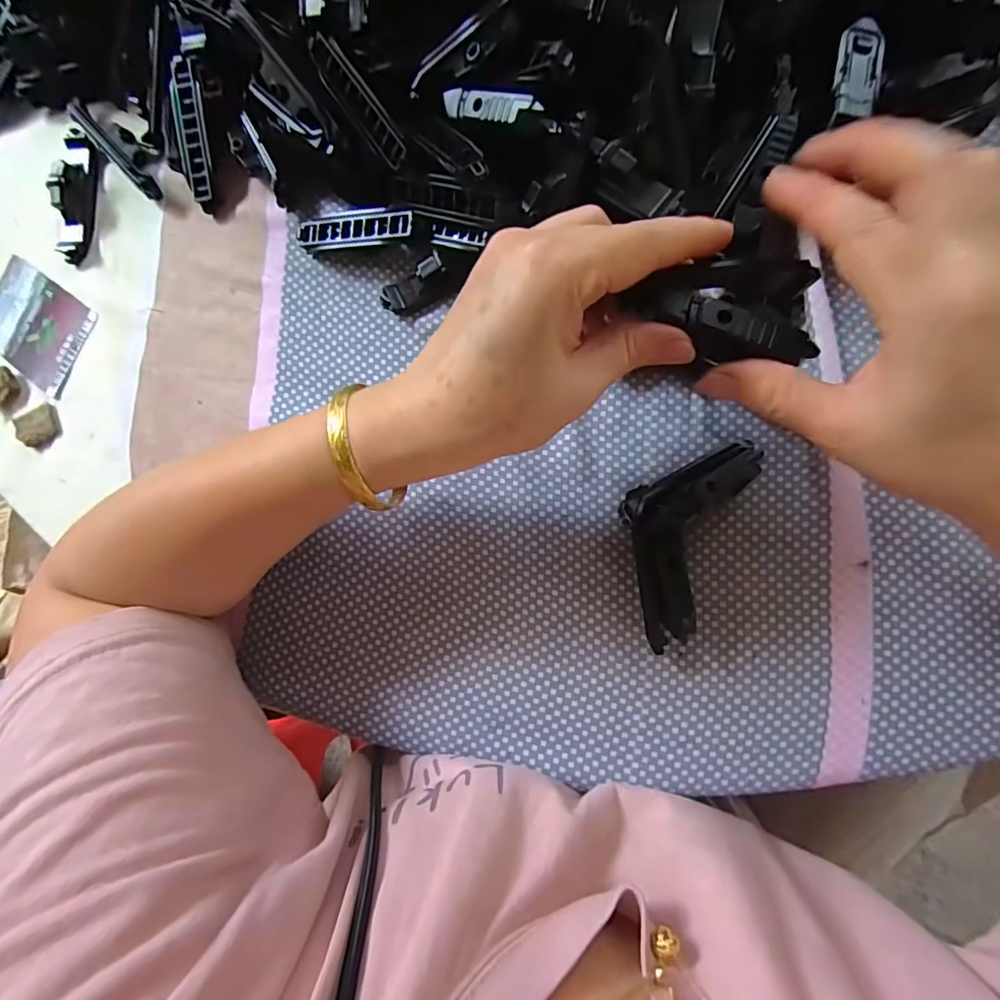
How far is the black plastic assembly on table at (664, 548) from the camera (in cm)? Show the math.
Endpoints: (744, 441), (656, 654)
True size ≈ 11.1 cm
Size in the image = √((744 - 656)² + (654 - 441)²) = 230 px
Focal length ≈ 510 px
Distance from the camera = focal length × true size / size in the image = 510 × 11.1 / 230 = 24.6 cm
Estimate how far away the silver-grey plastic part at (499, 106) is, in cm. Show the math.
Endpoints: (443, 102), (543, 110)
True size ≈ 4.7 cm
Size in the image = √((543 - 443)² + (110 - 102)²) = 100 px
Distance from the camera = focal length × true size / size in the image = 510 × 4.7 / 100 = 24.0 cm
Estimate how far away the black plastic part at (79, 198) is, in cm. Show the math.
Endpoints: (82, 133), (64, 260)
True size ≈ 7.9 cm
Size in the image = √((82 - 64)² + (260 - 133)²) = 128 px
Distance from the camera = focal length × true size / size in the image = 510 × 7.9 / 128 = 31.5 cm
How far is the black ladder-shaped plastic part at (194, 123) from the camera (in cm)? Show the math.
Endpoints: (180, 54), (204, 210)
True size ≈ 9.3 cm
Size in the image = √((204 - 180)² + (210 - 54)²) = 158 px
Distance from the camera = focal length × true size / size in the image = 510 × 9.3 / 158 = 30.0 cm
